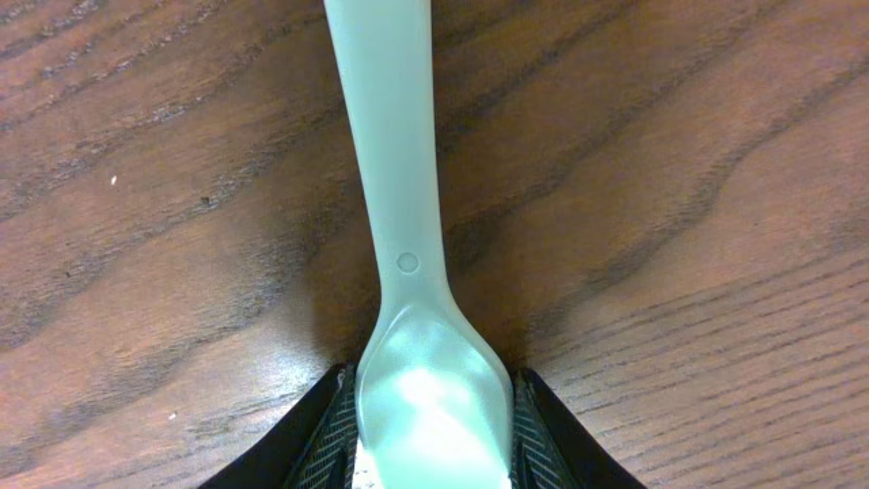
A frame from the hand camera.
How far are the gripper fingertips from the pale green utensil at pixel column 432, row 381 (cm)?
1
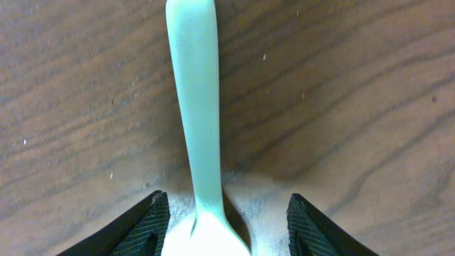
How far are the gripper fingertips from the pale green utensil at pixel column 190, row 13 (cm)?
9
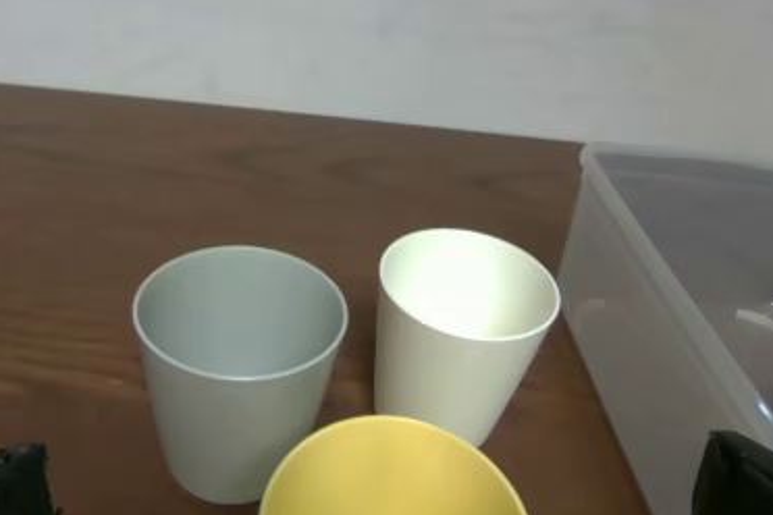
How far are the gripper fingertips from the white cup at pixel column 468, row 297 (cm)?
23
